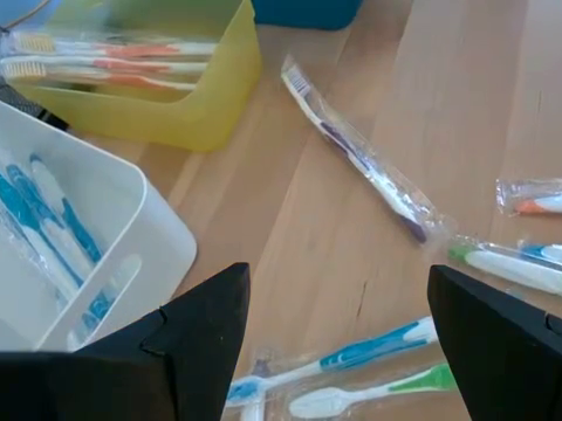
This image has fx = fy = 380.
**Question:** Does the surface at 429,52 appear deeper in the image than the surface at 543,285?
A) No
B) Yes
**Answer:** B

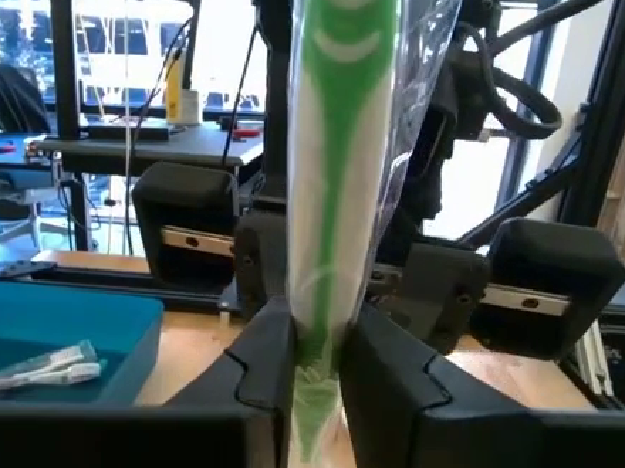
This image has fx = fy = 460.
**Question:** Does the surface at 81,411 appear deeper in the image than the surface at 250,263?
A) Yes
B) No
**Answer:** B

